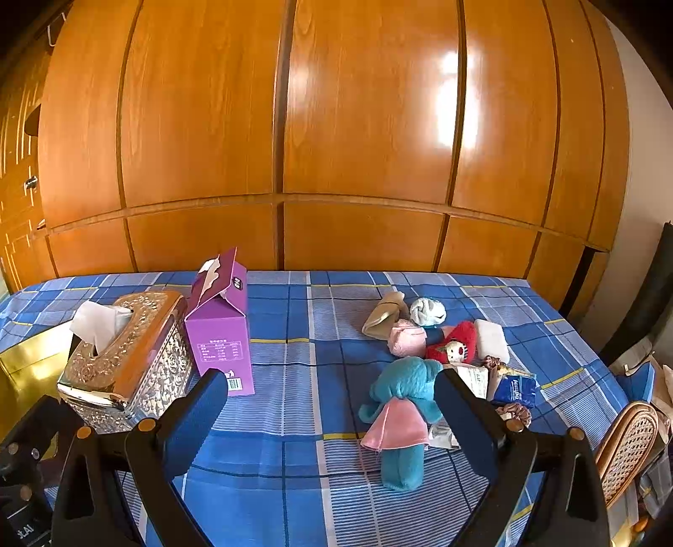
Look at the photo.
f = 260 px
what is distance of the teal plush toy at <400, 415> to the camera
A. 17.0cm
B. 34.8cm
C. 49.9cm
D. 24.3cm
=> D
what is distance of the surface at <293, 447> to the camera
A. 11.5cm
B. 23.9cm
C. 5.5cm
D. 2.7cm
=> B
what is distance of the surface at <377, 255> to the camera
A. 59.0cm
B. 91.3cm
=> A
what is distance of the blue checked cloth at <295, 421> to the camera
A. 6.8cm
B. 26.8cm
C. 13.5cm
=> B
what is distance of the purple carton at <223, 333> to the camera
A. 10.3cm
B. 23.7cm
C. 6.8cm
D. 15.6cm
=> B
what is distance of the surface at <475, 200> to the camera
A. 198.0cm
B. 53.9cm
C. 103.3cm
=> B
